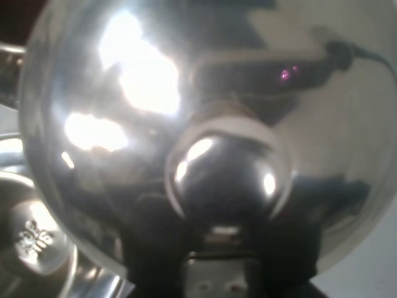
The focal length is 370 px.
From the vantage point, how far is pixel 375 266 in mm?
176

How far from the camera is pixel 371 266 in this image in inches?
6.91

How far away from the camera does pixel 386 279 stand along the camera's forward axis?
0.176 meters

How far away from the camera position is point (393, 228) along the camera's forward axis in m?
0.179

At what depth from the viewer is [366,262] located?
0.576ft

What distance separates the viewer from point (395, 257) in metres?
0.177
